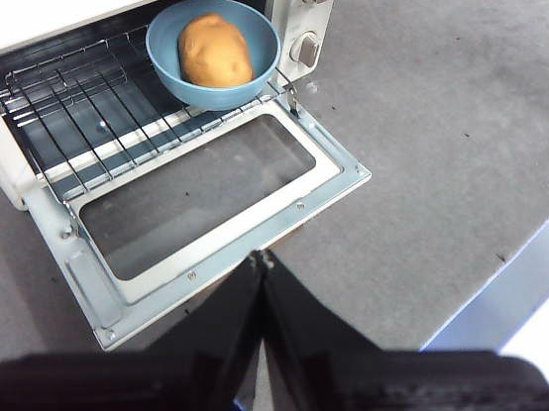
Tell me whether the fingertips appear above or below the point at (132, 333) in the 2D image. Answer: above
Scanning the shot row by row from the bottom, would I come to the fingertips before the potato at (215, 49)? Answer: yes
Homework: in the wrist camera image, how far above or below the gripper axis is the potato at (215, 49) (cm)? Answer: 3.5 up
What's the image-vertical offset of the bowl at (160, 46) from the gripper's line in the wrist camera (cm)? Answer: 3.6 up
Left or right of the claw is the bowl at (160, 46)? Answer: left
